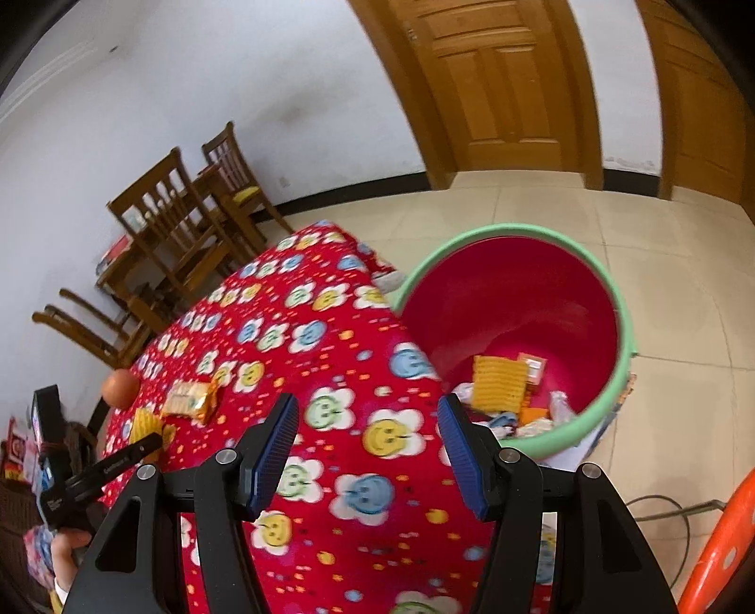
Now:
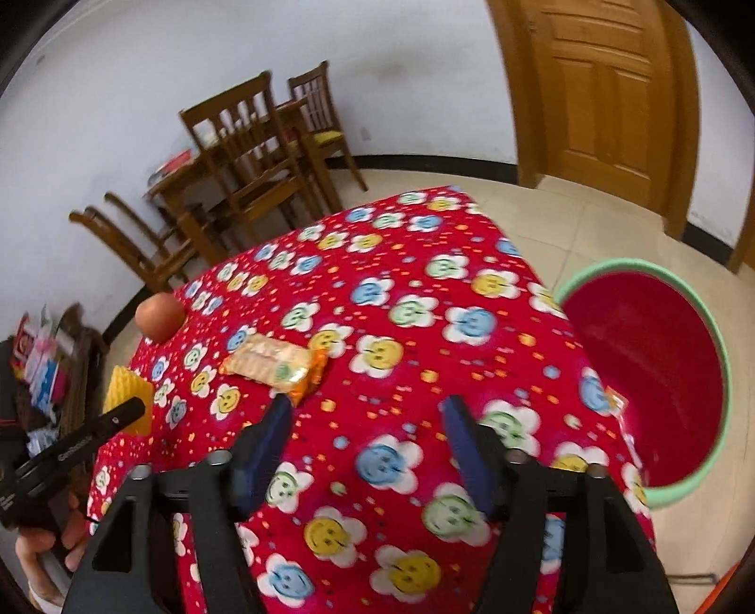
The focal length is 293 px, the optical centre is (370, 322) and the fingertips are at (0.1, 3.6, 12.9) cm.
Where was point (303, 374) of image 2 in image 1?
[203, 401]
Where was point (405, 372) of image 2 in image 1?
[264, 383]
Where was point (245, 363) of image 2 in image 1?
[172, 404]
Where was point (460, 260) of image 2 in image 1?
[309, 287]
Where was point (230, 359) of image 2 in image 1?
[165, 404]
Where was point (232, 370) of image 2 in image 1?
[166, 411]
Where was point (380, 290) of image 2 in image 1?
[254, 328]
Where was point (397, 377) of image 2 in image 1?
[259, 388]
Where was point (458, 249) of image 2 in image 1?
[310, 278]
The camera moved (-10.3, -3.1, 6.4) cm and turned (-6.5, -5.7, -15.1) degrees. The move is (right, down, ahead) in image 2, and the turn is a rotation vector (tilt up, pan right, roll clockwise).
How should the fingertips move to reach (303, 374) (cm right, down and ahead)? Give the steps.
In image 1: (203, 401)
Lens distortion: too large to triangulate
Depth ≈ 20.6 cm
Right of the camera ≈ -4.9 cm
Down from the camera ≈ 3.8 cm
Offset = (right, down, depth) − fingertips = (-4.9, 3.8, 20.6) − (0.1, 3.6, 12.9) = (-5.0, 0.2, 7.7) cm
Would the fingertips close on that exact spot? no
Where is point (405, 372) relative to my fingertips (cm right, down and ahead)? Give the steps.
In image 1: (264, 383)
Lens distortion: too large to triangulate
Depth ≈ 20.0 cm
Right of the camera = (x − centre x) × depth ÷ focal length = (405 − 370) × 20.0 ÷ 293 = 2.4 cm
Down from the camera = (y − centre y) × depth ÷ focal length = (372 − 322) × 20.0 ÷ 293 = 3.4 cm
Offset = (right, down, depth) − fingertips = (2.4, 3.4, 20.0) − (0.1, 3.6, 12.9) = (2.3, -0.2, 7.1) cm
Would the fingertips close on that exact spot? no
